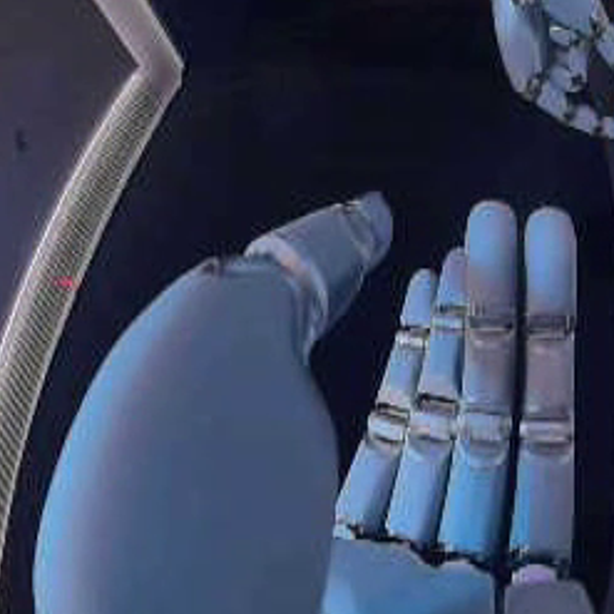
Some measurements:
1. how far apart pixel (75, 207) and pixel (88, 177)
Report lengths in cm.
12.0 cm
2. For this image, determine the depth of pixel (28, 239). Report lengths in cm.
110.0 cm
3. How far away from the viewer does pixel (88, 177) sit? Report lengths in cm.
126.0 cm
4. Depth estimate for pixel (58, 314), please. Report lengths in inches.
46.3 in
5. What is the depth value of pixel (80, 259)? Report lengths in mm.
1238 mm
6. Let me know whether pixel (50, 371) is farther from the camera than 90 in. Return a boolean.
False
